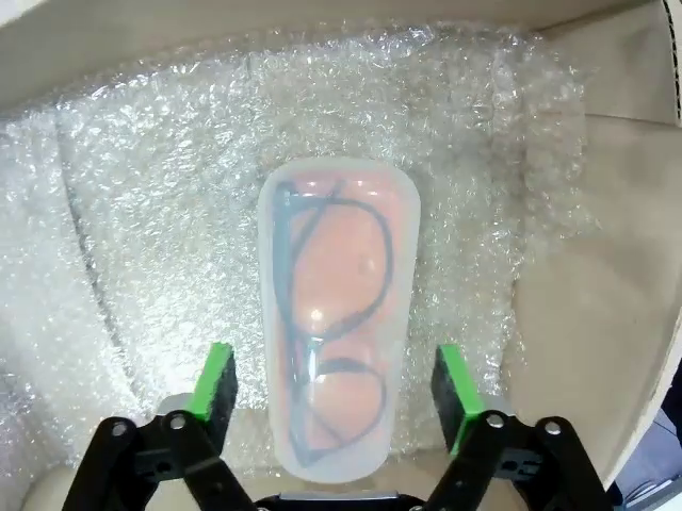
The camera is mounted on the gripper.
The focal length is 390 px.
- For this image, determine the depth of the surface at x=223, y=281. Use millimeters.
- Roughly 174 millimeters.
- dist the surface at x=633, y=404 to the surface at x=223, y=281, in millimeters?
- Roughly 180 millimeters.
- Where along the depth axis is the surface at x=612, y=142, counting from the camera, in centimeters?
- Roughly 10.5 centimeters.
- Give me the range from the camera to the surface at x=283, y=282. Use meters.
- Roughly 0.153 meters.
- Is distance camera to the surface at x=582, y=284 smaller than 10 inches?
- Yes.
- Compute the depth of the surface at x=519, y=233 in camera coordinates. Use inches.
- Roughly 6.7 inches.
